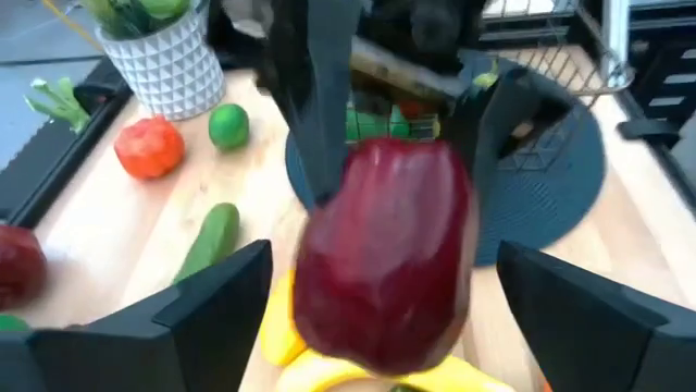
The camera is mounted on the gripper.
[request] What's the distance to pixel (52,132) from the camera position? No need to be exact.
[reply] About 1999mm.
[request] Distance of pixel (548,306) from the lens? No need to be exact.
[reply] About 82mm.
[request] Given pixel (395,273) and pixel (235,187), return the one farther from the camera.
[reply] Pixel (235,187).
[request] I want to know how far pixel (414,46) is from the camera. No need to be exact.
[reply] About 165mm.
